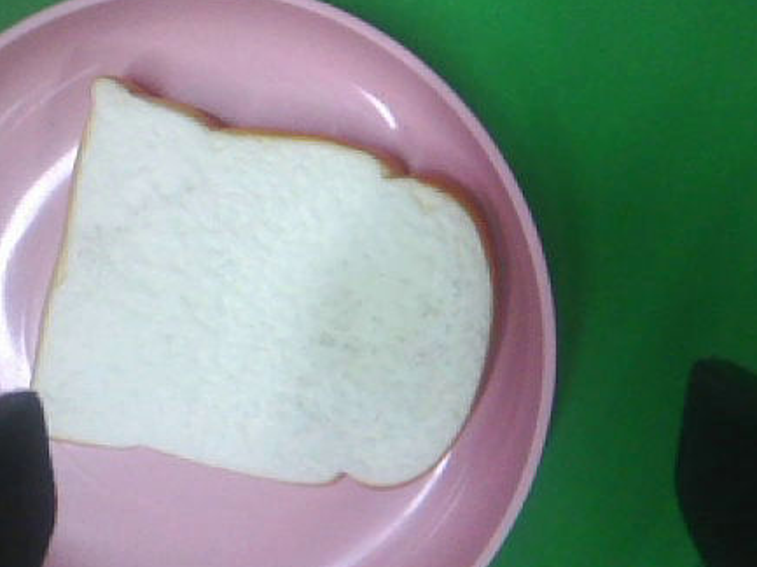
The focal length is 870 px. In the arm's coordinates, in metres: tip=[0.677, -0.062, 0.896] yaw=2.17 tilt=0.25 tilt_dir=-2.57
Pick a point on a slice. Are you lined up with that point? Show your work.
Slice: at (270, 305)
Going straight down, the gripper lands at: (334, 270)
Gap right in the image ≈ -0.019 m
Gap up in the image ≈ -0.010 m
Image right, in the arm's axes = (cos(yaw), sin(yaw)) = (cos(2.17), sin(2.17)) = (-0.564, 0.826)
Image up, in the arm's axes = (-sin(yaw), cos(yaw)) = (-0.826, -0.564)
Move = gap right * image right + gap up * image up = -0.019 * (-0.564, 0.826) + (-0.010) * (-0.826, -0.564) = (0.019, -0.010) m
Target = tip + move = (0.677, -0.062) + (0.019, -0.010) = (0.696, -0.072) m
Distance to move = sqrt(0.019^2 + (-0.010)^2) = 0.021 m
Lined up (within 0.02 m)? 0.021 >= 0.02, so no
